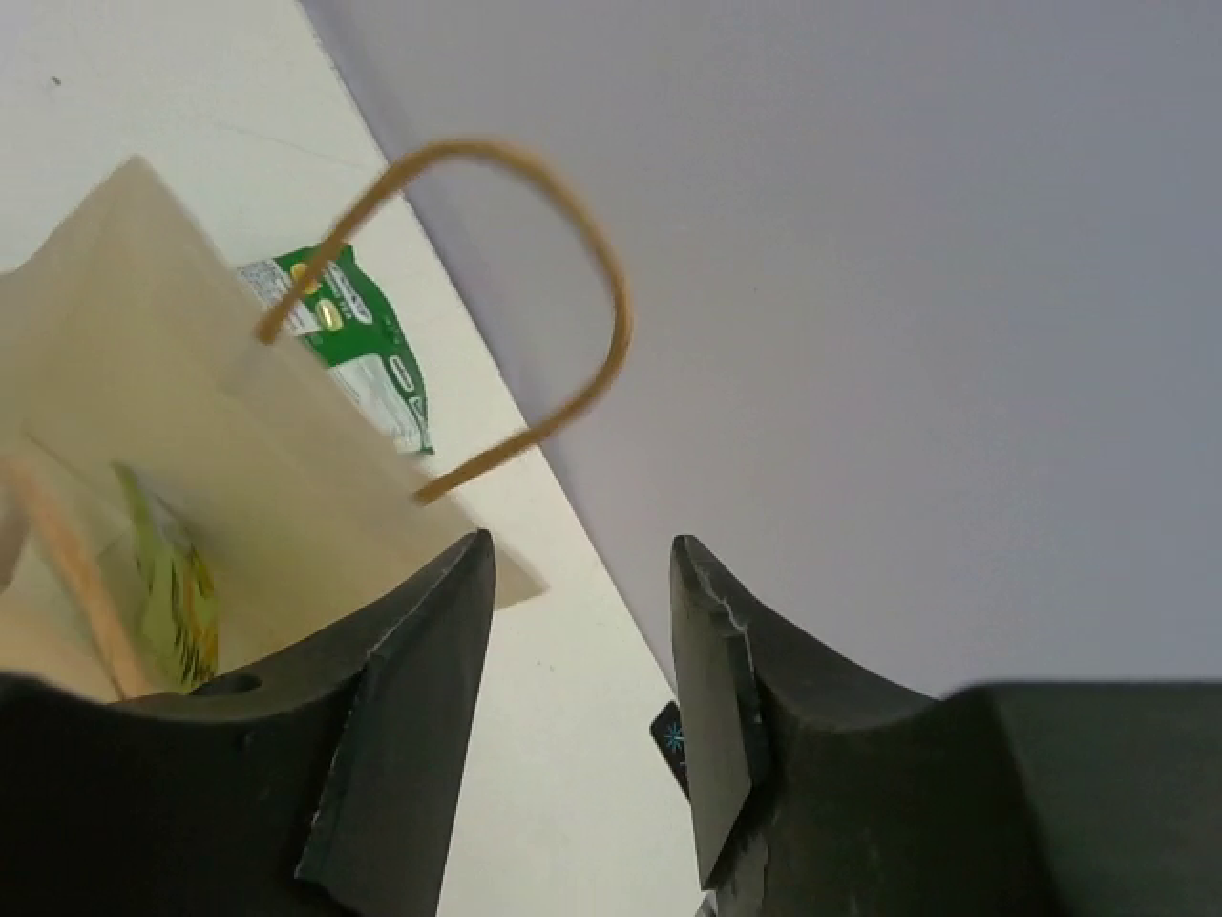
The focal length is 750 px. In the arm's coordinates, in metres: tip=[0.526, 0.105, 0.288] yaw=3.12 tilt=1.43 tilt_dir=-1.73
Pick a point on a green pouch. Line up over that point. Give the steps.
Green pouch: at (354, 344)
Where the gripper would land: (167, 714)
Offset right in the picture ≈ 0.029 m
Offset up in the picture ≈ 0.187 m
Picture right, in the arm's axes = (cos(yaw), sin(yaw)) = (cos(3.12), sin(3.12)) = (-1.000, 0.022)
Picture up, in the arm's axes = (-sin(yaw), cos(yaw)) = (-0.022, -1.000)
Move = offset right · picture right + offset up · picture up = 0.029 · (-1.000, 0.022) + 0.187 · (-0.022, -1.000) = (-0.033, -0.186) m
Target = tip + move = (0.526, 0.105) + (-0.033, -0.186) = (0.493, -0.081) m
Distance to move = √((-0.033)² + (-0.186)²) = 0.189 m
Already lined up (within 0.02 m)? 0.189 ≥ 0.02, so no
